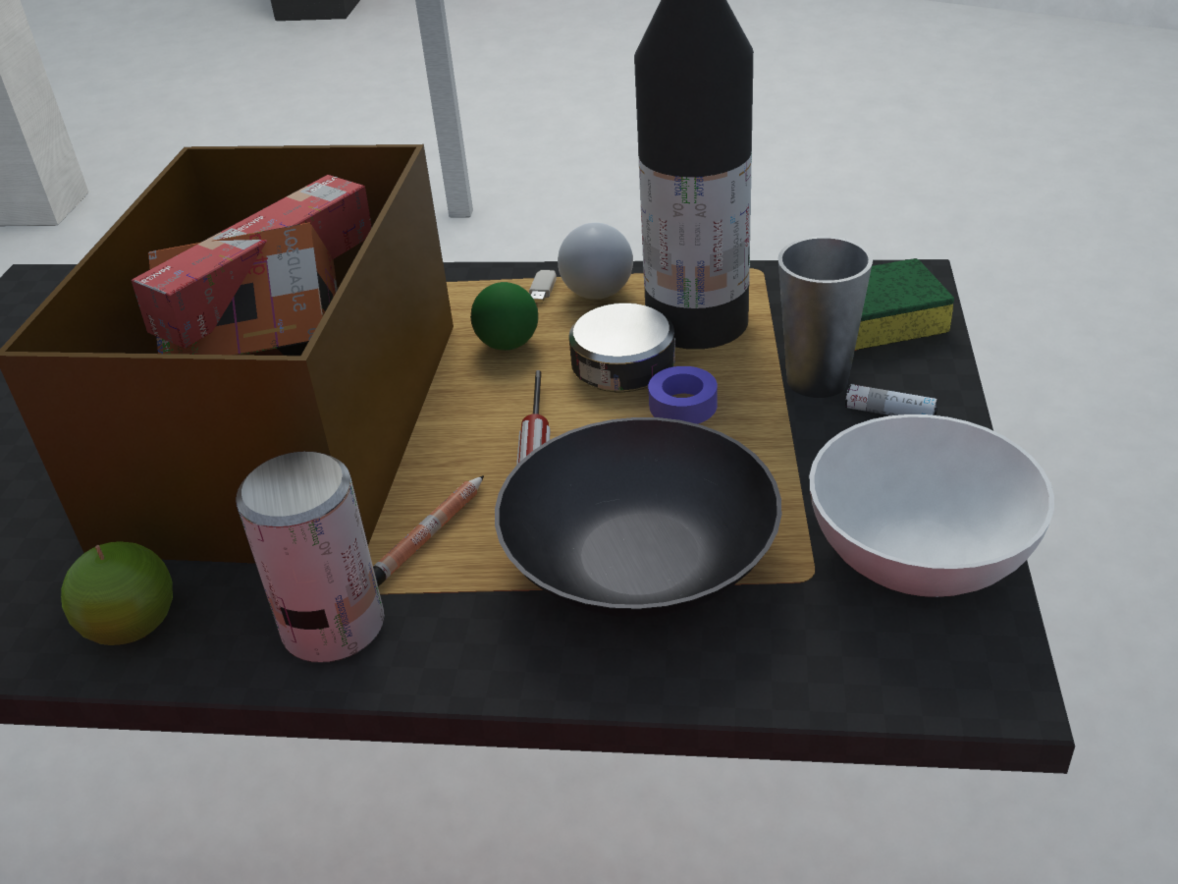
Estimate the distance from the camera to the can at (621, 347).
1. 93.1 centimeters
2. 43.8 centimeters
1
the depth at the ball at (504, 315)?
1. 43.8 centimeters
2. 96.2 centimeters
2
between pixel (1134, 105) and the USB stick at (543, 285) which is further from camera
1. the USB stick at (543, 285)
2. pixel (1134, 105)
2
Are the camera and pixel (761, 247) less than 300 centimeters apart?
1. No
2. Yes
2
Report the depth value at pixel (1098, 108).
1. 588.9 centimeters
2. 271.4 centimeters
2
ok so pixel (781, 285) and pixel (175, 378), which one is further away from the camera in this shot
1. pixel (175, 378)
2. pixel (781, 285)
2
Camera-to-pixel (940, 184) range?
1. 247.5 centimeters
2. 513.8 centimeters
1
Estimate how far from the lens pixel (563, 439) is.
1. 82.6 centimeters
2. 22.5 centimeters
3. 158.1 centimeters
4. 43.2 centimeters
1
